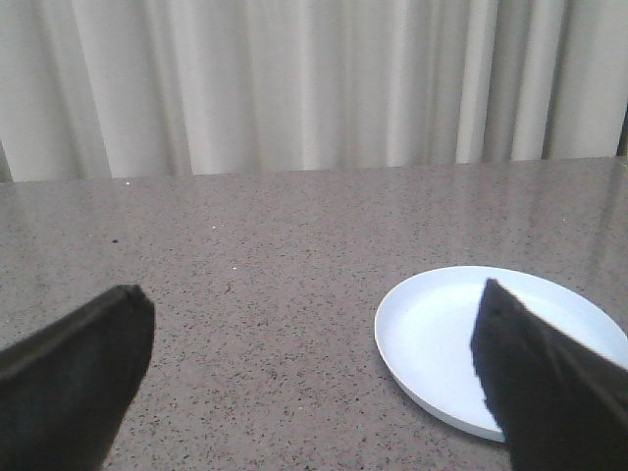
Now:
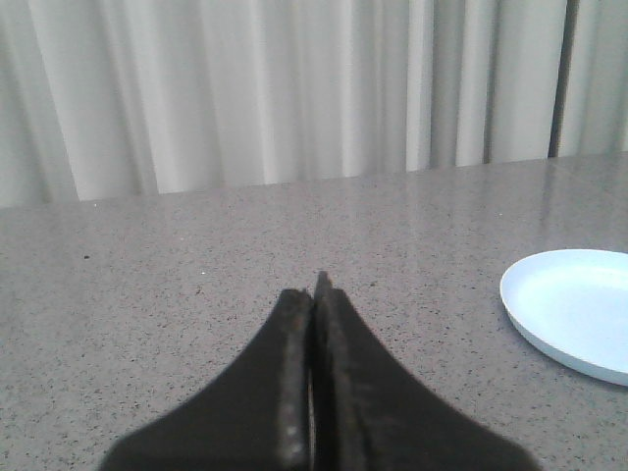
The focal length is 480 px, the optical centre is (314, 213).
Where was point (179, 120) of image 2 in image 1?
[216, 98]
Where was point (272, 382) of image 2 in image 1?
on the gripper
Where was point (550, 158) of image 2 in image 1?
[619, 157]
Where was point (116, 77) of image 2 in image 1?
[153, 50]
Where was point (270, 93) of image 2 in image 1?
[313, 73]
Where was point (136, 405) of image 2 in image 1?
[156, 421]
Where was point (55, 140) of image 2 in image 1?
[89, 115]
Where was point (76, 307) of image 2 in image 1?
hidden
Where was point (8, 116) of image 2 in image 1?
[42, 87]
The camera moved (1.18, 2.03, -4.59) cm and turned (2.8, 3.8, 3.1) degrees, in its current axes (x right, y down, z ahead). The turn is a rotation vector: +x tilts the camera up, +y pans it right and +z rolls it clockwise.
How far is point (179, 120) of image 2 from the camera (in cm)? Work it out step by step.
In image 1: (216, 98)
Lens distortion: small
Without the rotation = (216, 98) rotated by (-2.8, -3.8, -3.1) degrees = (178, 127)
Disparity in y = 127 - 120 = 7 px, too small to triangulate
Estimated depth ≈ 74.3 cm
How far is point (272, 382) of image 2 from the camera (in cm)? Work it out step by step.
In image 1: it moves with the camera, so can't triangulate
Estimated depth ≈ 7.6 cm
